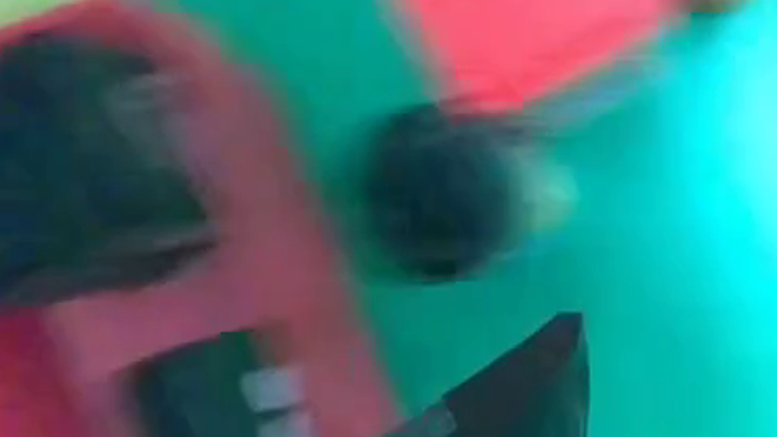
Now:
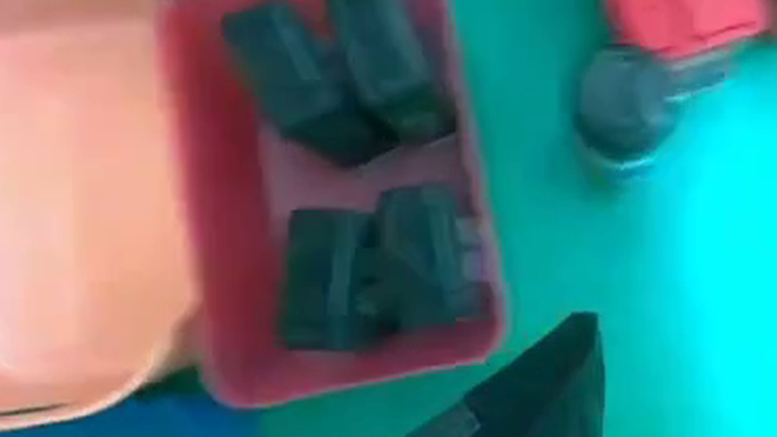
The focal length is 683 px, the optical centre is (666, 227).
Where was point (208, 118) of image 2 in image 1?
out of view
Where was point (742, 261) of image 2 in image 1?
[708, 327]
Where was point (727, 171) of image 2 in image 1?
[672, 204]
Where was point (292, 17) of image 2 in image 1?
out of view
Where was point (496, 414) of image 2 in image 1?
on the gripper
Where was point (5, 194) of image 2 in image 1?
out of view
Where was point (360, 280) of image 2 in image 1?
out of view
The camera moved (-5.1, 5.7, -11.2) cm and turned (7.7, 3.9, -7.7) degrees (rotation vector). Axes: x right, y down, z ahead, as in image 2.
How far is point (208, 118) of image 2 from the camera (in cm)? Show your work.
Same point in image 1: out of view, so can't triangulate
Estimated depth ≈ 31.6 cm
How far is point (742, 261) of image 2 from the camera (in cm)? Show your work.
Same point in image 1: (708, 327)
Lens distortion: small
Without the rotation = (708, 327) rotated by (-7.7, -3.9, 7.7) degrees = (642, 425)
Disparity in y = 425 - 261 = 164 px
Pixels from centre = 425 - 227 = 198 px
Depth = (focal length · move down - pixels from centre · move ahead) / disparity = (683 · 5.7 - 198 · (-11.2)) / 164 = (3893.1 - (-2217.6)) / 164 = 6110.7 / 164 = 37.3 cm
